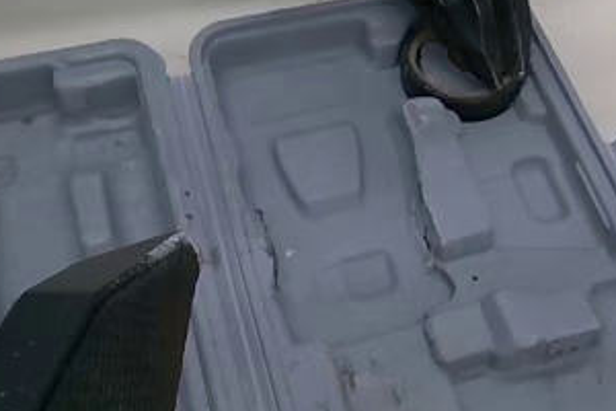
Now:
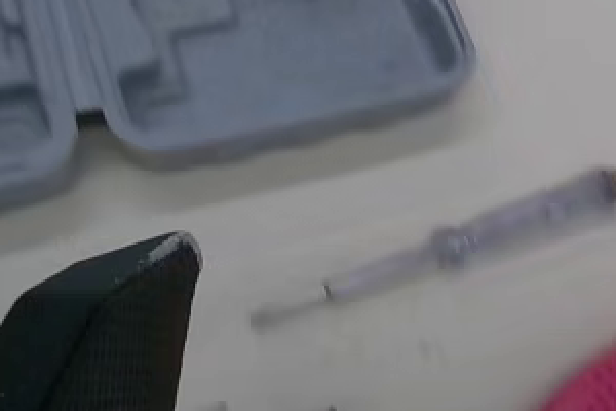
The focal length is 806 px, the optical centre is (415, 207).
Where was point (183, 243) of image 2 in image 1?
on the gripper
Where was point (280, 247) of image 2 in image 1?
out of view
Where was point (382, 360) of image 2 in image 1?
out of view
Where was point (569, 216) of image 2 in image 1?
out of view
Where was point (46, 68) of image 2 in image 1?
out of view
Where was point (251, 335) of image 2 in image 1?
out of view
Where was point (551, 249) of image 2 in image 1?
out of view
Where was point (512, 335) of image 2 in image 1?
out of view
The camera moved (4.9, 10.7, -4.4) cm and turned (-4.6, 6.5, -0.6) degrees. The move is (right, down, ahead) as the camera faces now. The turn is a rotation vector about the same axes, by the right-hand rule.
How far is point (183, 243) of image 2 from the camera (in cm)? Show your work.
Match in image 1: it moves with the camera, so can't triangulate
Depth by eye: about 9.8 cm
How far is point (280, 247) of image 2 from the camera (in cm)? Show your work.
Match in image 1: out of view, so can't triangulate
Depth by eye: about 24.5 cm
